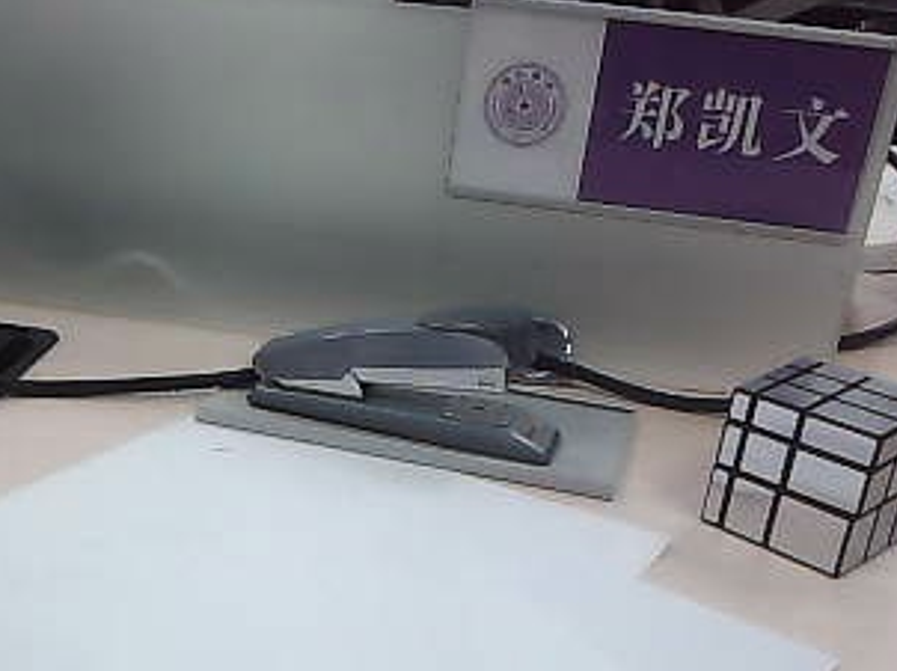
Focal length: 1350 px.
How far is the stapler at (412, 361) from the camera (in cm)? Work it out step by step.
Real span ≈ 5.0 cm
Endpoints: (400, 436), (420, 319)
Span in the image = √((420 - 400)² + (436 - 319)²) = 119 px
Depth = focal length × real span / span in the image = 1350 × 5.0 / 119 = 56.7 cm
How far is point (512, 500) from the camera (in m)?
0.539
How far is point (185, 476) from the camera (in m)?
0.540
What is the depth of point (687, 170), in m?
0.610
